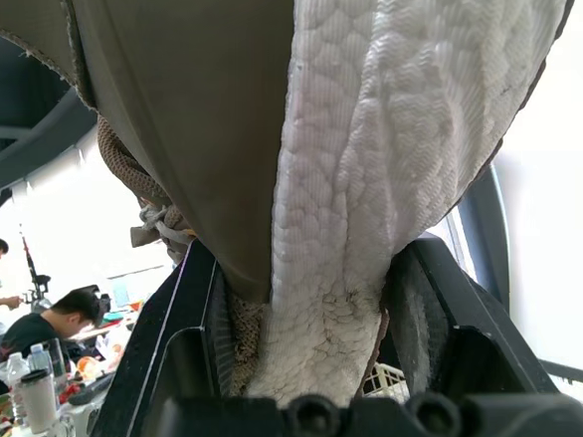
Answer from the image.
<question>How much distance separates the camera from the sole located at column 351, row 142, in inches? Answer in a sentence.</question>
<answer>From where the picture was taken, the sole located at column 351, row 142 is about 2.4 in away.</answer>
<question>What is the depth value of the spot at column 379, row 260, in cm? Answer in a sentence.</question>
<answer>In camera coordinates, the spot at column 379, row 260 has a depth of 7.8 cm.</answer>
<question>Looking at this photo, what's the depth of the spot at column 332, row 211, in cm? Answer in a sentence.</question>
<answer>Relative to the camera, the spot at column 332, row 211 sits at a depth of 6.7 cm.</answer>
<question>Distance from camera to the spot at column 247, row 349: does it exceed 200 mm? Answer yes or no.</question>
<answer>No</answer>
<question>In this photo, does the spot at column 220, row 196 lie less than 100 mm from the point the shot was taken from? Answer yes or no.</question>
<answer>Yes</answer>
